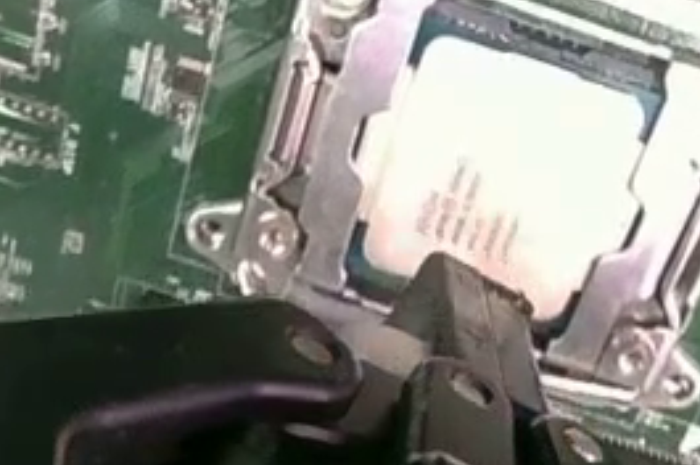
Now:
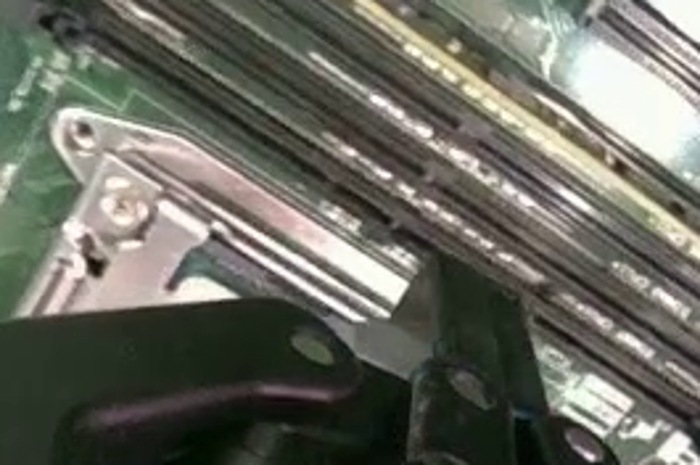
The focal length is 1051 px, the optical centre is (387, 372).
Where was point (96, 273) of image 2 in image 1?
[333, 70]
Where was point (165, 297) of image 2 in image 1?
[409, 75]
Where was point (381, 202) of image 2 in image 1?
out of view
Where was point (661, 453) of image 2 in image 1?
out of view
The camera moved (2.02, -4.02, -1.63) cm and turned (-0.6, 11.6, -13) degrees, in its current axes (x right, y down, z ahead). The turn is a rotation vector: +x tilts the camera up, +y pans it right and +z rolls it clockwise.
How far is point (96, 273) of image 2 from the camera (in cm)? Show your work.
In image 1: (333, 70)
Lens distortion: small
With the camera's turn undone = (333, 70) rotated by (0.6, -11.6, 13) degrees = (190, 21)
Parallax in y = 21 − 273 = -252 px
Pixels from centre = 21 − 372 = -351 px
Depth = (focal length × move down − pixels from centre × move ahead) ÷ parallax = (1051 × (-4.02) − (-351) × (-1.63)) ÷ (-252) = (-4225.02 − 572.13) ÷ (-252) = -4797.15 ÷ (-252) = 19.0 cm
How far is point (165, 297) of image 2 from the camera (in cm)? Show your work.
In image 1: (409, 75)
Lens distortion: small
With the camera's turn undone = (409, 75) rotated by (0.6, -11.6, 13) degrees = (265, 49)
Parallax in y = 49 − 297 = -248 px
Pixels from centre = 49 − 372 = -323 px
Depth = (focal length × move down − pixels from centre × move ahead) ÷ parallax = (1051 × (-4.02) − (-323) × (-1.63)) ÷ (-248) = (-4225.02 − 526.49) ÷ (-248) = -4751.51 ÷ (-248) = 19.2 cm
